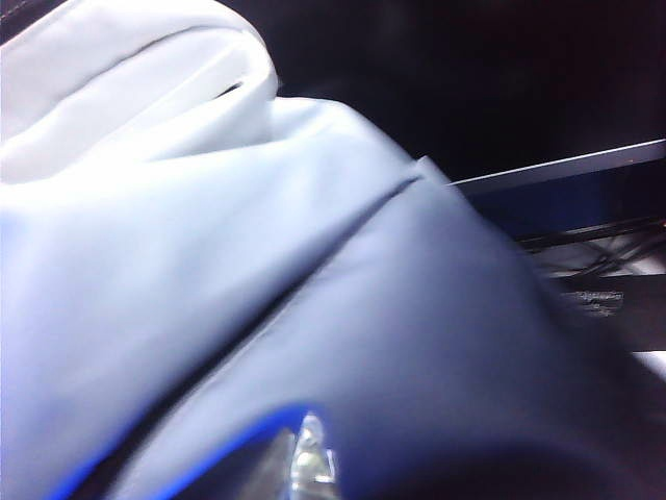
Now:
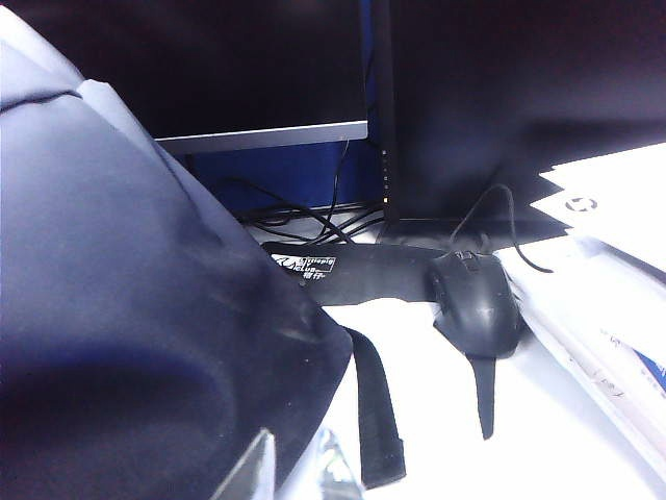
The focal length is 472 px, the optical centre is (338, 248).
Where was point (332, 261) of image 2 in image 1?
[620, 296]
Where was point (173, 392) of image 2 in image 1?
[585, 482]
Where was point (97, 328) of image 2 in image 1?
[518, 418]
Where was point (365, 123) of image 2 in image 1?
[662, 142]
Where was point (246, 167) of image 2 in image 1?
[497, 195]
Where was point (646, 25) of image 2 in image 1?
out of view
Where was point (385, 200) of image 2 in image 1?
out of view
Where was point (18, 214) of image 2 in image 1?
[428, 305]
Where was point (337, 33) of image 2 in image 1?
[627, 51]
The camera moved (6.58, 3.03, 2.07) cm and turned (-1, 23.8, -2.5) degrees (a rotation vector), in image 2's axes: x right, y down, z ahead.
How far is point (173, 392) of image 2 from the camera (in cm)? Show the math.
Match in image 1: (585, 482)
Lens distortion: small
Corrected for the turn = (585, 482) rotated by (1, -23.8, 2.5) degrees = (360, 453)
Parallax in x = 360 − 173 = 187 px
Pixels from centre = 360 − 338 = 22 px
Depth = (focal length × move right − pixels from centre × move ahead) ÷ parallax = (472 × 6.58 − 22 × 2.07) ÷ 187 = (3105.76 − 45.54) ÷ 187 = 3060.22 ÷ 187 = 16.4 cm
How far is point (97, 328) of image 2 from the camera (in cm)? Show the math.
Match in image 1: (518, 418)
Lens distortion: small
Corrected for the turn = (518, 418) rotated by (1, -23.8, 2.5) degrees = (307, 402)
Parallax in x = 307 − 97 = 210 px
Pixels from centre = 307 − 338 = -31 px
Depth = (focal length × move right − pixels from centre × move ahead) ÷ parallax = (472 × 6.58 − (-31) × 2.07) ÷ 210 = (3105.76 − (-64.17)) ÷ 210 = 3169.93 ÷ 210 = 15.1 cm
